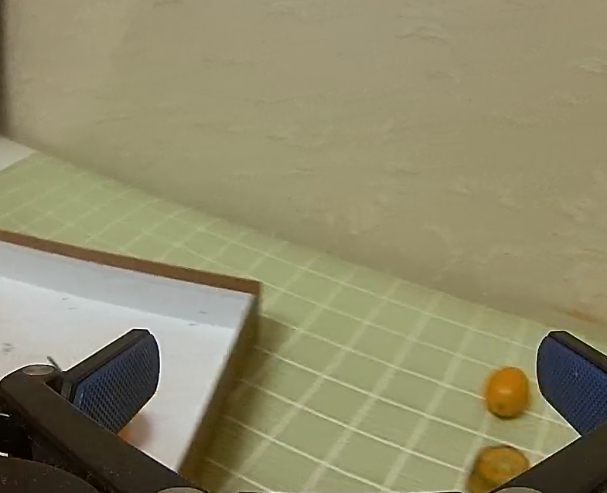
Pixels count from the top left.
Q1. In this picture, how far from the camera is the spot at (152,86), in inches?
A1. 23.1

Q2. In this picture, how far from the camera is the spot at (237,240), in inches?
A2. 21.0

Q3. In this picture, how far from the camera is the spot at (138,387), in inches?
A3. 4.7

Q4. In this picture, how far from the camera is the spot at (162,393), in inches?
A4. 14.2

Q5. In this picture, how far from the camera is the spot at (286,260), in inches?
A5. 20.0

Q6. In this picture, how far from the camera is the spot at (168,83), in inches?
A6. 22.6

